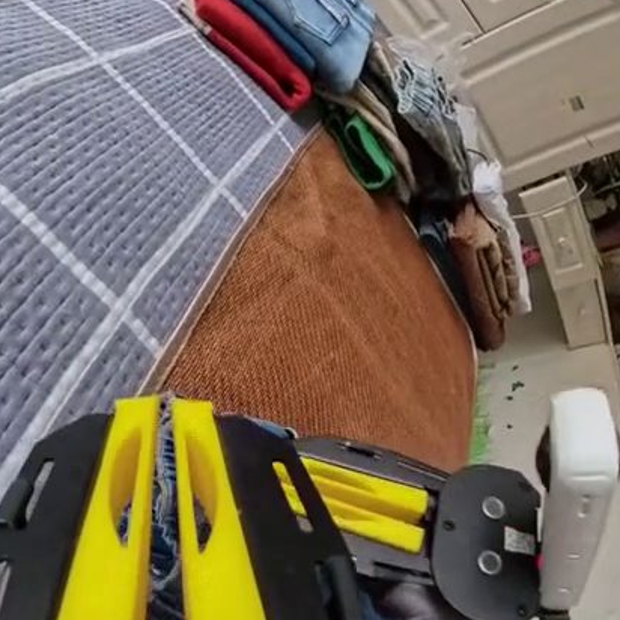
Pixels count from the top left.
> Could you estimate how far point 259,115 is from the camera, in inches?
Depth: 26.8in.
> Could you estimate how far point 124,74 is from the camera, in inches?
Depth: 17.9in.
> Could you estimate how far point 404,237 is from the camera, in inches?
Depth: 40.6in.
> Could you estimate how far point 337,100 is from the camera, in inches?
Depth: 34.1in.
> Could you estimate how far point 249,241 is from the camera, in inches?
Depth: 20.5in.
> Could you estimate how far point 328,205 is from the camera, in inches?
Depth: 29.5in.
